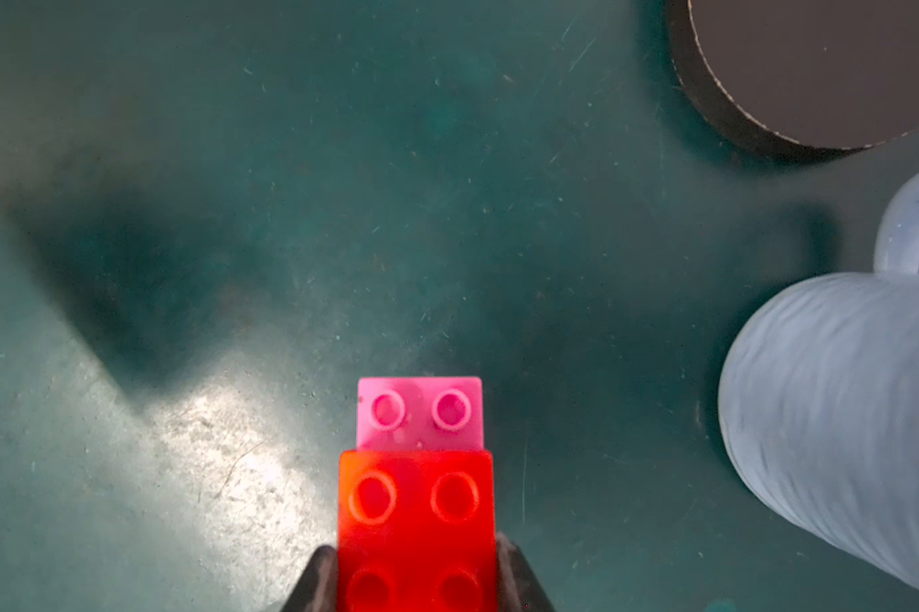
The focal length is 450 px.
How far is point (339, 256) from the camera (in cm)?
19.4
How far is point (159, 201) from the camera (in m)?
0.195
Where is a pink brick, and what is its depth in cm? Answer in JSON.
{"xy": [414, 413], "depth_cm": 8.9}
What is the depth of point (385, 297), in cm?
19.4
